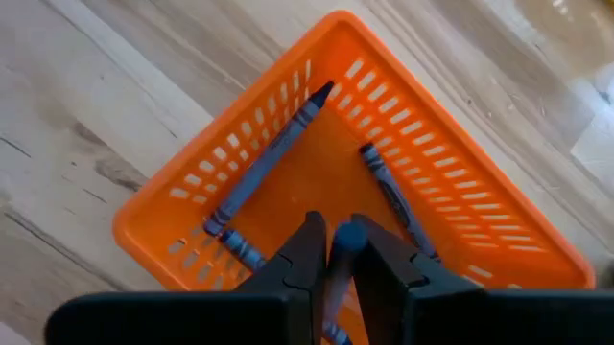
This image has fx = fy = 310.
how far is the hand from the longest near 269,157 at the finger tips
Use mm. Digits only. 59
